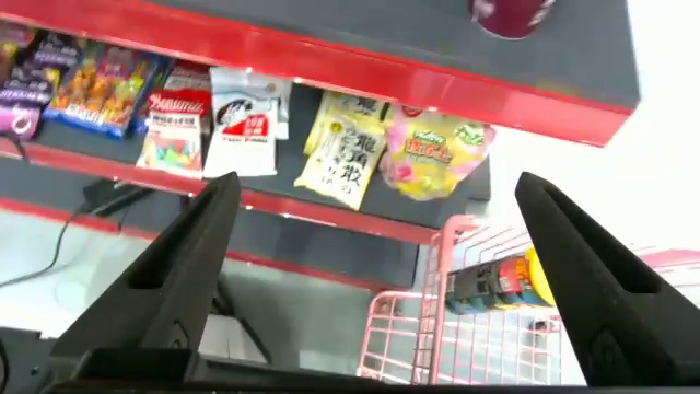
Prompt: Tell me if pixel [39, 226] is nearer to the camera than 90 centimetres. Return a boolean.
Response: False

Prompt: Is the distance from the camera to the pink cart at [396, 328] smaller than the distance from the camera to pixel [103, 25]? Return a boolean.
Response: False

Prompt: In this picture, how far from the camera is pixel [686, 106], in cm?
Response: 147.1 centimetres.

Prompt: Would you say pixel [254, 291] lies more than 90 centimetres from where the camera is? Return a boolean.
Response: True

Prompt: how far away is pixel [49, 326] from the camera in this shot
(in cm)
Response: 107.1 centimetres.

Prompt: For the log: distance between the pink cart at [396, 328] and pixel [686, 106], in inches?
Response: 60.4 inches.

